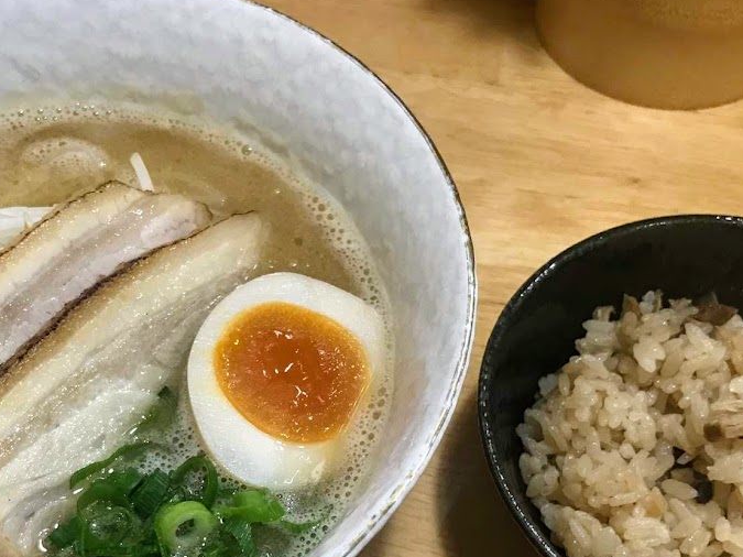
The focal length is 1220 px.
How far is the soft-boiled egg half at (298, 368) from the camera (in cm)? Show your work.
Endpoints: (286, 271), (286, 492)
Real size ~ 4.9 cm
Apparent size = 492 - 271 = 221 px
Distance from the camera = focal length * real size / apparent size = 1220 * 4.9 / 221 = 27.0 cm
